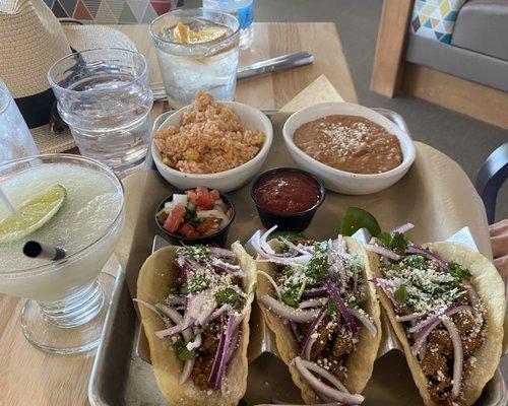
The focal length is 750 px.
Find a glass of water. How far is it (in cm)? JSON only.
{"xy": [106, 105], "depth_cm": 69.5}
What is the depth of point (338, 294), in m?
0.572
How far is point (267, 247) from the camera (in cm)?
61.6
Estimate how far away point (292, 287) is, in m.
0.582
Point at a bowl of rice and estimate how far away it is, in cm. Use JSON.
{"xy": [212, 144], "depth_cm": 68.8}
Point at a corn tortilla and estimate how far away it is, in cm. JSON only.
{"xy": [291, 347], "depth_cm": 56.0}
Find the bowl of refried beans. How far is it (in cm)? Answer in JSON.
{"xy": [348, 147], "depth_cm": 72.1}
